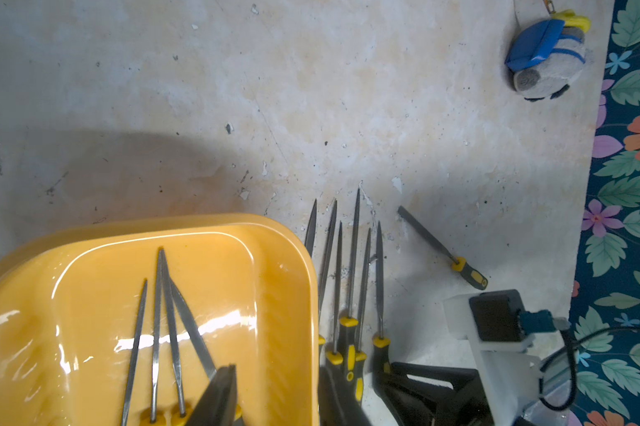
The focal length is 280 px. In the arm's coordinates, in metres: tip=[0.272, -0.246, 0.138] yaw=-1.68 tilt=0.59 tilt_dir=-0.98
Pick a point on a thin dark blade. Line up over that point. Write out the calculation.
Thin dark blade: at (403, 213)
Spot straight below the gripper: (284, 379)
Offset right in the picture ≈ 0.201 m
Offset up in the picture ≈ 0.038 m
Picture right, in the arm's axes = (cos(yaw), sin(yaw)) = (cos(-1.68), sin(-1.68)) = (-0.109, -0.994)
Picture up, in the arm's axes = (-sin(yaw), cos(yaw)) = (0.994, -0.109)
Move = offset right · picture right + offset up · picture up = 0.201 · (-0.109, -0.994) + 0.038 · (0.994, -0.109) = (0.016, -0.204) m
Goal = tip + move = (0.272, -0.246) + (0.016, -0.204) = (0.288, -0.450) m
Distance to move = √(0.016² + (-0.204)²) = 0.205 m
Lined up before moving (within 0.02 m)? 0.205 ≥ 0.02, so no
